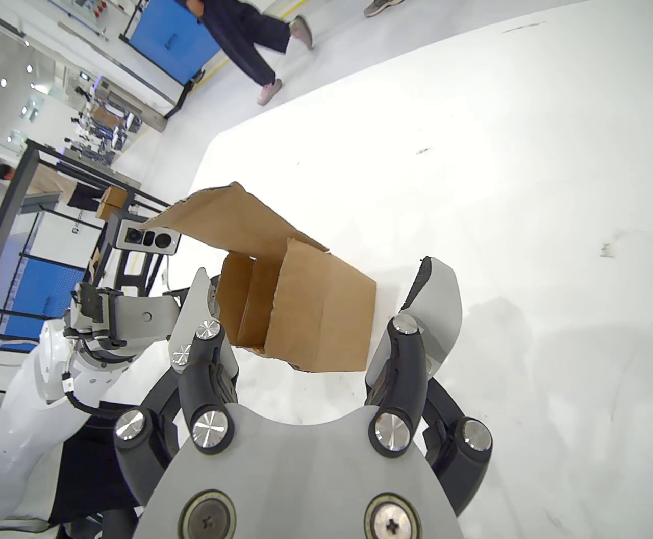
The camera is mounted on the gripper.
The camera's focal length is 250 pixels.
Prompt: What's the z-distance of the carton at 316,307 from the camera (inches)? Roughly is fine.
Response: around 6 inches

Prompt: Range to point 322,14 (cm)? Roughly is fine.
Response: around 183 centimeters

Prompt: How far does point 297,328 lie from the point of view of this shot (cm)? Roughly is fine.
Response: around 15 centimeters

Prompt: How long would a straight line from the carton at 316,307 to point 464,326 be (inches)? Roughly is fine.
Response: around 4 inches

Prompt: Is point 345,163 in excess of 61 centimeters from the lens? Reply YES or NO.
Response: NO

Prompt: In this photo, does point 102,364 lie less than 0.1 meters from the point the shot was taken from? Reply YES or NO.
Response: NO

